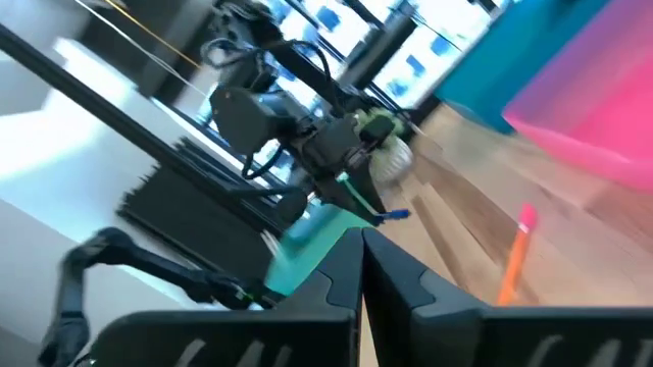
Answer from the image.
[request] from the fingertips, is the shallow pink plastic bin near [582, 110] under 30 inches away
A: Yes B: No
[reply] A
